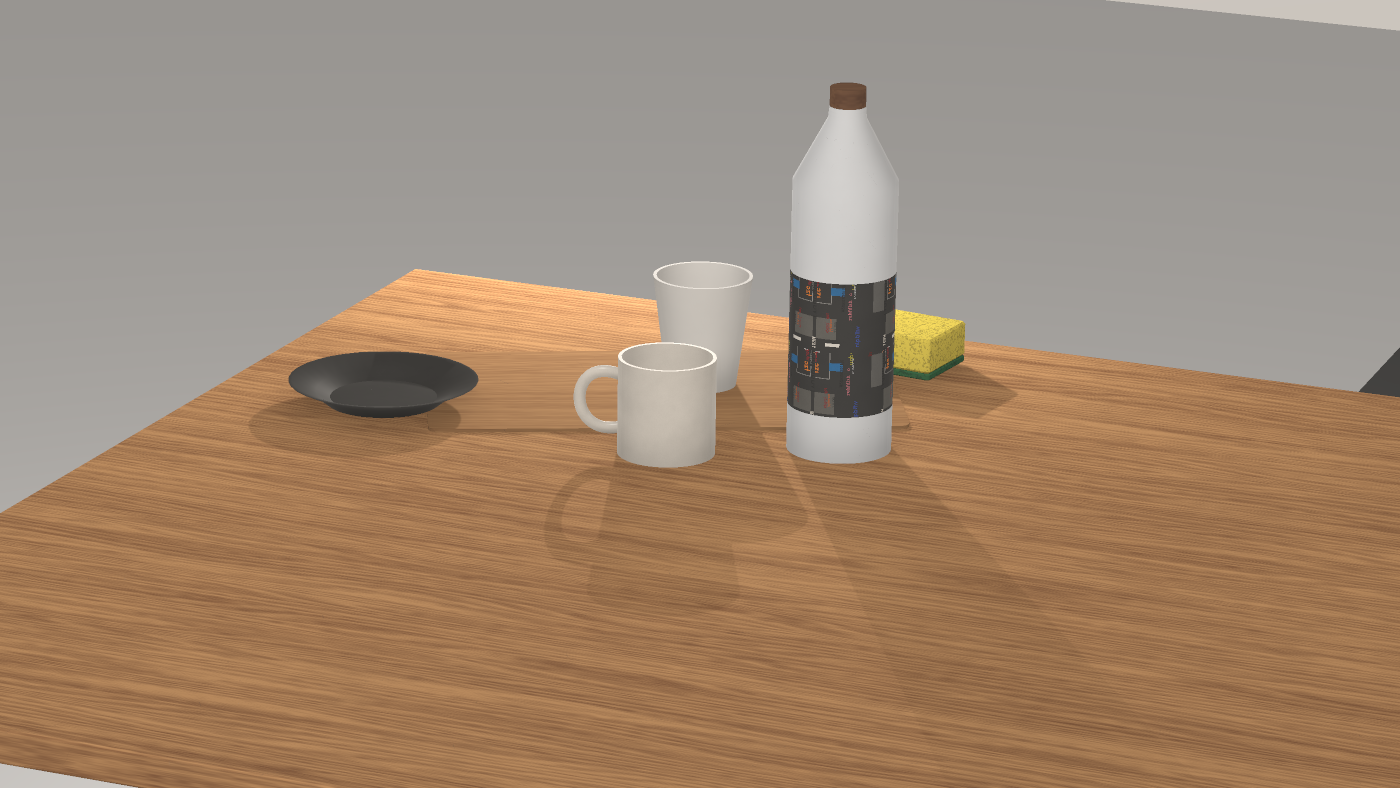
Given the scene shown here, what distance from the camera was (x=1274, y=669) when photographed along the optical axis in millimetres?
3607

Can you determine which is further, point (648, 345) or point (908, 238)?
point (908, 238)

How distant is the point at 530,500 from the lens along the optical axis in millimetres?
3948

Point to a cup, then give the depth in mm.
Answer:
(705, 310), 4187 mm

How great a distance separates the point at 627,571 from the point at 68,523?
455mm

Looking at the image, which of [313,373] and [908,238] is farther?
[908,238]

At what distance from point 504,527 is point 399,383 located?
0.371 metres

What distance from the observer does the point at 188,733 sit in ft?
11.311

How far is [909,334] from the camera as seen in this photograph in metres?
4.272

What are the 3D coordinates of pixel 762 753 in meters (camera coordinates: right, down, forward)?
(0.044, 0.253, 3.430)

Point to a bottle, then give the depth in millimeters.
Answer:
(842, 290), 4007 millimeters

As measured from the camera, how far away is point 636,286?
6974mm

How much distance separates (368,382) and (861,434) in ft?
1.500

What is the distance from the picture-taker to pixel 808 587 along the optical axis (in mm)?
3761

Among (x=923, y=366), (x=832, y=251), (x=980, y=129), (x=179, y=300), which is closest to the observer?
(x=832, y=251)

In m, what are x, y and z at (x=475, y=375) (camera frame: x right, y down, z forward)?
(-0.193, -0.016, 4.194)

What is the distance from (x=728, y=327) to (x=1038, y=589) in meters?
0.538

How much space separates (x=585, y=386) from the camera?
405.7cm

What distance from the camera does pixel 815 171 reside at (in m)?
3.995
